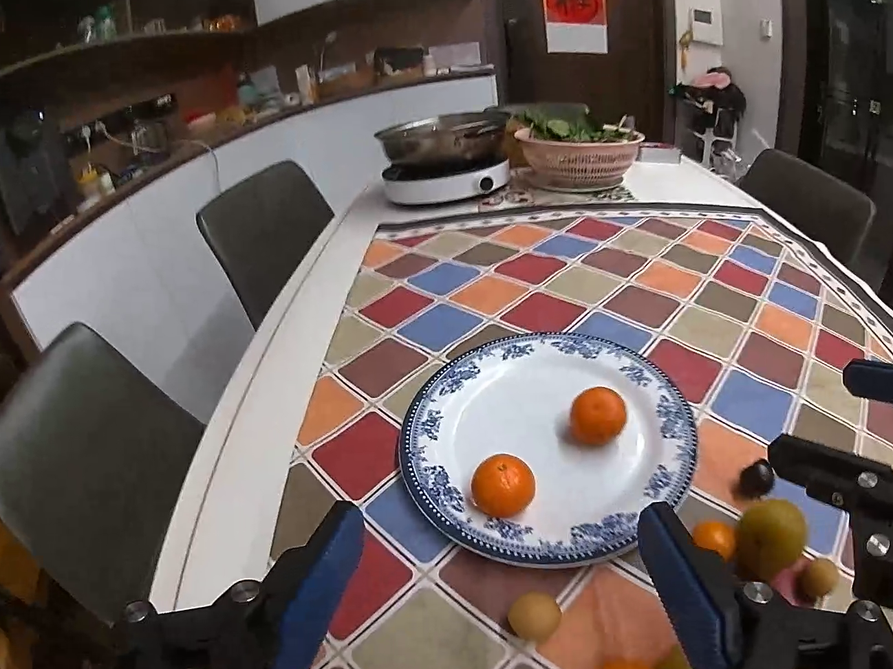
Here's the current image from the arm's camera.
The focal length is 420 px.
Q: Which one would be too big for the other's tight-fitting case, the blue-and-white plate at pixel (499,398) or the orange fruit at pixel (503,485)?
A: the blue-and-white plate
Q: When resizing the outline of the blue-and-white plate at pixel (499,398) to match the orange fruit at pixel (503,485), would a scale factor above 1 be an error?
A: yes
